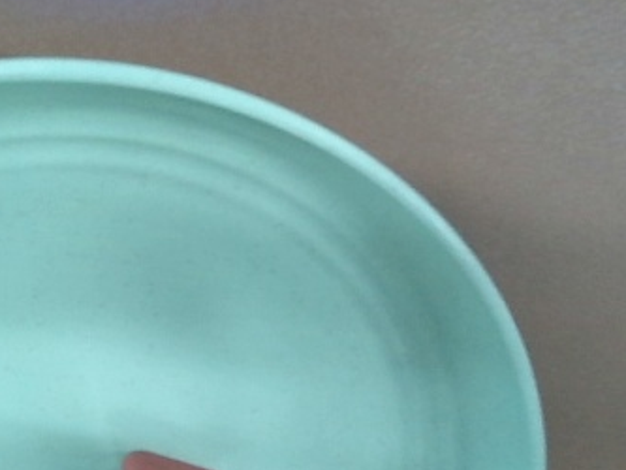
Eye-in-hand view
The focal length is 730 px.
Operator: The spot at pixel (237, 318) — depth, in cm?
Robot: Around 14.7 cm.
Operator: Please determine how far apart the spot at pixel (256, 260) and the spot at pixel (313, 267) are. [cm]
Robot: Around 1.1 cm.
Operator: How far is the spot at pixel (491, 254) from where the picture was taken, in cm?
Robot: Around 16.7 cm.
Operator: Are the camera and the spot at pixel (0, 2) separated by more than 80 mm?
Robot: Yes.
